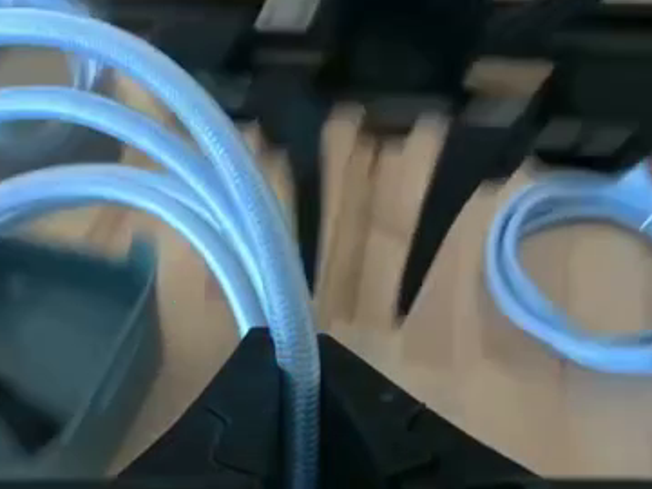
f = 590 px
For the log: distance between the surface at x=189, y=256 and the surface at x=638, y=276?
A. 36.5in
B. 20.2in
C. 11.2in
C. 11.2in
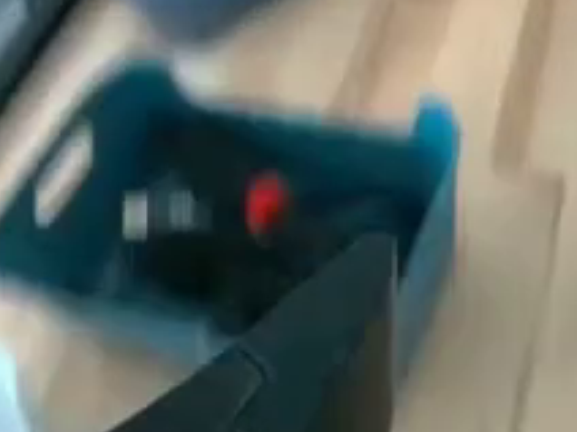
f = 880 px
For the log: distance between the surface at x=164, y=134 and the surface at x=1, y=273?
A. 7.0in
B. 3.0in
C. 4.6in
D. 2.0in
C. 4.6in
